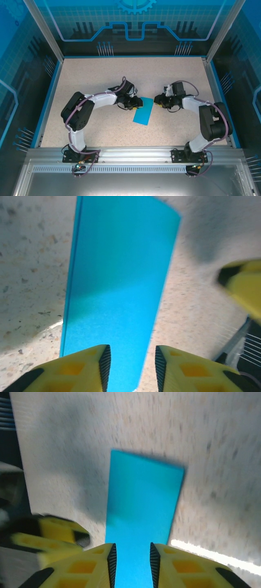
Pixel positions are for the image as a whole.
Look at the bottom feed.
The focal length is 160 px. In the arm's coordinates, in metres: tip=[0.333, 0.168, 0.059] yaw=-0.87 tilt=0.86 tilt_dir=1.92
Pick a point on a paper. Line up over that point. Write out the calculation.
Paper: at (143, 502)
Spot straight below the gripper: (181, 525)
Offset right in the image: about -0.042 m
Offset up in the image: about 0.011 m
Image right, in the arm's axes = (cos(yaw), sin(yaw)) = (cos(-0.87), sin(-0.87)) = (0.645, -0.764)
Image up, in the arm's axes = (-sin(yaw), cos(yaw)) = (0.764, 0.645)
Move = offset right * image right + offset up * image up = -0.042 * (0.645, -0.764) + 0.011 * (0.764, 0.645) = (-0.019, 0.039) m
Target = tip + move = (0.333, 0.168) + (-0.019, 0.039) = (0.314, 0.207) m
Length of the move = sqrt((-0.019)^2 + 0.039^2) = 0.043 m
Lined up already (within 0.02 m)? 0.043 >= 0.02, so no
